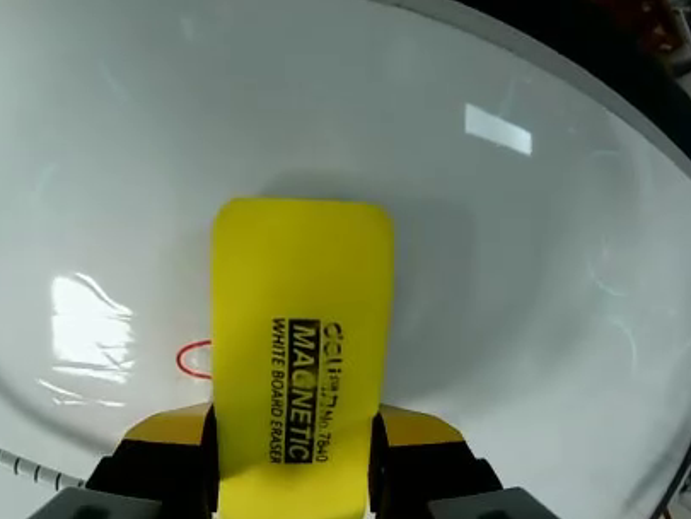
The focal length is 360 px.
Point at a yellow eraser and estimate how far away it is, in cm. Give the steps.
Pixel: (302, 267)
Opposite edges: (214, 364), (383, 364)
Span in pixels = 383 − 214 = 169 px
Actual span ≈ 4.3 cm
Distance from the camera = focal length × actual span / span in pixels = 360 × 4.3 / 169 = 9.2 cm
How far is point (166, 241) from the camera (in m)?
0.119
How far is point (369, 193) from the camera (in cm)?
12.2
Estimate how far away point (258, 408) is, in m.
0.086
